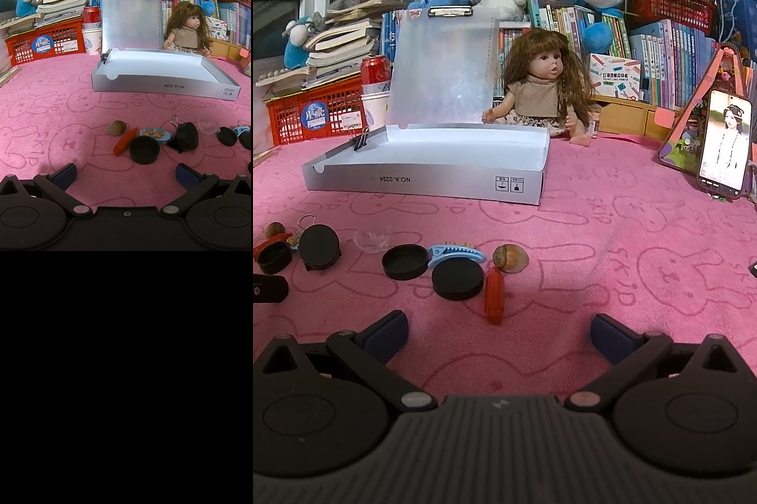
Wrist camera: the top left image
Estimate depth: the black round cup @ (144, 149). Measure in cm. Approximately 17.0cm.
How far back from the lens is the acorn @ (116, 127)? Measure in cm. Approximately 18.8cm.
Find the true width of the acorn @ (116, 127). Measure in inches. Approximately 1.0in.
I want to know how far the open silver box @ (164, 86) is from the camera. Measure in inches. Approximately 10.4in.
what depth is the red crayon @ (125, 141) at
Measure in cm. Approximately 17.5cm.
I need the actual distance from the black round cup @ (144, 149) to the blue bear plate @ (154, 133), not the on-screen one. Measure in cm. Approximately 2.7cm.
